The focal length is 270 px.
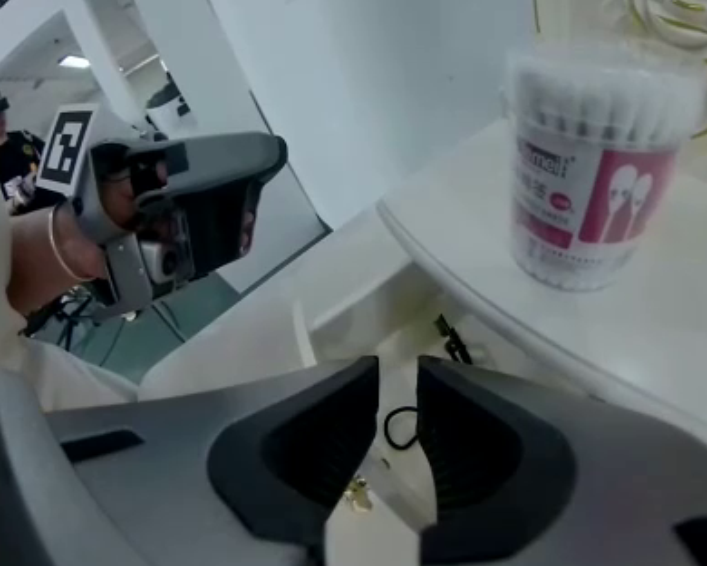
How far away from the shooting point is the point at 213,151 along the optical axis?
0.165 m

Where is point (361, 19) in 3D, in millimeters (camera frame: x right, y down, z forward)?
(-4, -311, 235)

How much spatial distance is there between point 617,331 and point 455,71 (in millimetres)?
254

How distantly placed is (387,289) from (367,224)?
153 mm

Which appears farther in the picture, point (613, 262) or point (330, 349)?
point (330, 349)

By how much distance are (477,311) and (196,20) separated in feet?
4.209

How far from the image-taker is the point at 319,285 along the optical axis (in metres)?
0.275

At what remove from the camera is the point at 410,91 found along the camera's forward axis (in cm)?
26.7

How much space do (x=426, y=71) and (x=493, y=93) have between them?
0.086 m

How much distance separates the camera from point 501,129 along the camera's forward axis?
160 mm

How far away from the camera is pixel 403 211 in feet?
0.487

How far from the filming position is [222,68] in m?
0.836

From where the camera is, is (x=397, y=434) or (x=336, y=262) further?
(x=336, y=262)

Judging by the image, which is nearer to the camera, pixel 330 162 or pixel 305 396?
pixel 305 396

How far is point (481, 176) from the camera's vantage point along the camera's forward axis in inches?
5.40

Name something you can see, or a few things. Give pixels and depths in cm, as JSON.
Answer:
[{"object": "swab tub", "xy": [604, 165], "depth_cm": 4.3}]

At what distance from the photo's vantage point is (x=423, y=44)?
0.659ft

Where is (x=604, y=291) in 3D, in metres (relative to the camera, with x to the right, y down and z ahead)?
(0.091, 0.008, 0.077)
